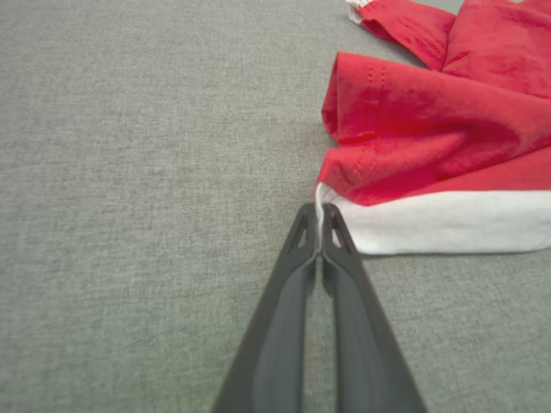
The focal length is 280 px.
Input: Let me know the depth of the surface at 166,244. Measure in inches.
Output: roughly 4.3 in
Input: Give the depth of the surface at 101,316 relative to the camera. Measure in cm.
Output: roughly 9.7 cm
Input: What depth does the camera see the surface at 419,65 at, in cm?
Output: roughly 18.5 cm
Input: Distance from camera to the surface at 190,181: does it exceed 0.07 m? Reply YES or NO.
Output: YES
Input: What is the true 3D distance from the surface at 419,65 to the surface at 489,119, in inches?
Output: roughly 4.2 in
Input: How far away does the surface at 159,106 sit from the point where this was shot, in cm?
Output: roughly 14.6 cm
